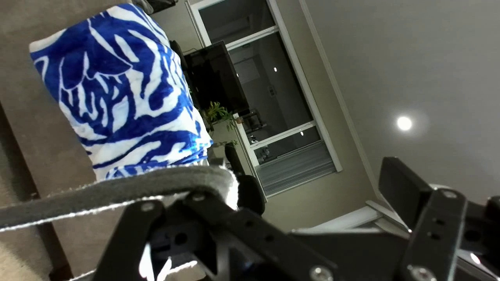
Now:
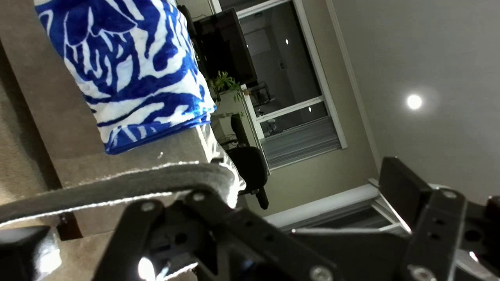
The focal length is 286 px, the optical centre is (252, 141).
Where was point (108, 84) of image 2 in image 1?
[104, 125]
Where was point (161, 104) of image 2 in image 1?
[158, 142]
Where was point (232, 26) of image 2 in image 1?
[222, 57]
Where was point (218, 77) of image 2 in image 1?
[211, 108]
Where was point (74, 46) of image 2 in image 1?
[69, 89]
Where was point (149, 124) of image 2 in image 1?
[146, 163]
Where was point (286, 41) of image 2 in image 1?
[275, 69]
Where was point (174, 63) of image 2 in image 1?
[169, 101]
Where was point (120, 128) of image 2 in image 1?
[116, 170]
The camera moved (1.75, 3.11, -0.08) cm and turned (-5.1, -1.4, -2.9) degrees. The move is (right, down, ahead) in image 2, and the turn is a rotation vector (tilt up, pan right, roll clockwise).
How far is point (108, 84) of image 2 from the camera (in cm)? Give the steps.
Match in image 1: (104, 125)
Lens distortion: small
Without the rotation = (104, 125) rotated by (5.1, 1.4, 2.9) degrees = (113, 92)
Disparity in y = 92 - 84 = 8 px, too small to triangulate
Depth ≈ 99.0 cm
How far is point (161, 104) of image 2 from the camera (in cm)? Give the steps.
Match in image 1: (158, 142)
Lens distortion: small
Without the rotation = (158, 142) rotated by (5.1, 1.4, 2.9) degrees = (166, 112)
Disparity in y = 112 - 104 = 8 px, too small to triangulate
Depth ≈ 99.9 cm
